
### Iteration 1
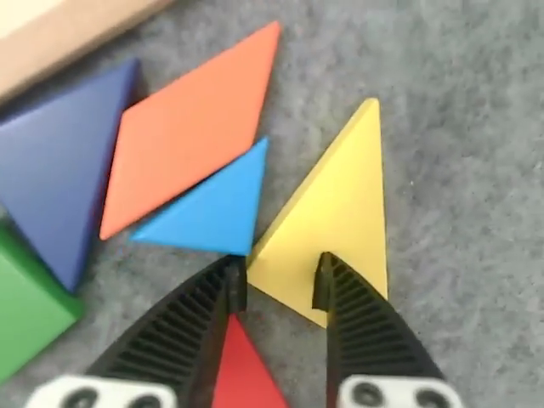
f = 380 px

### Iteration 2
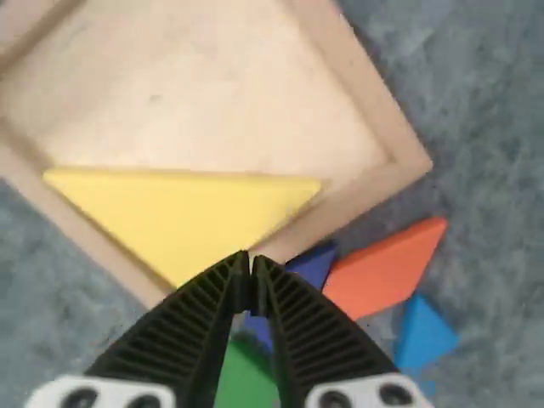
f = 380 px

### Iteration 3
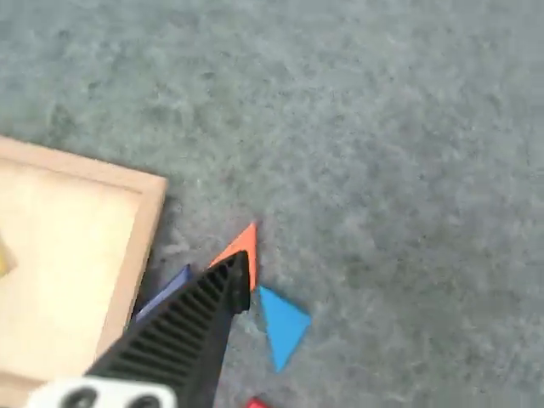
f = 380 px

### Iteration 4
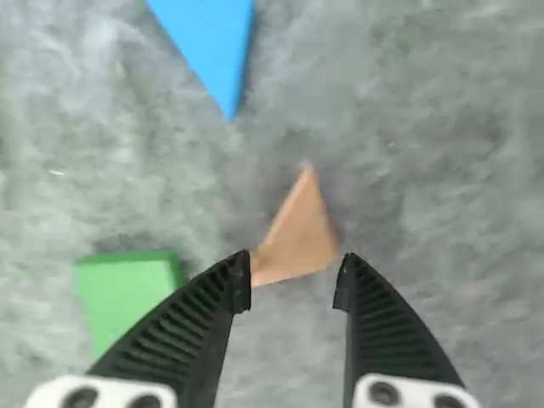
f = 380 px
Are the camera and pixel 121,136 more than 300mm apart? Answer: no
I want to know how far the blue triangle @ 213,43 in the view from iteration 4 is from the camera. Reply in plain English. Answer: Approximately 108mm.
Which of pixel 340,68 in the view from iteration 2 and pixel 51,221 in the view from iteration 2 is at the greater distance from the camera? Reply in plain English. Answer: Pixel 51,221 in the view from iteration 2 is the more distant one.
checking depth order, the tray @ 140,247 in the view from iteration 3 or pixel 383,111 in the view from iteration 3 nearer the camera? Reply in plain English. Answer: It's the tray @ 140,247 in the view from iteration 3.
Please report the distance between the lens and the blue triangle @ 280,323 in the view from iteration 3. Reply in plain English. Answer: The blue triangle @ 280,323 in the view from iteration 3 sits about 206mm away.
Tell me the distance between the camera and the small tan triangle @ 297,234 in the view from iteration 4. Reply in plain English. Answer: The small tan triangle @ 297,234 in the view from iteration 4 sits about 122mm away.
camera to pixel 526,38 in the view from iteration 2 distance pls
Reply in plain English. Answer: 127mm or so.
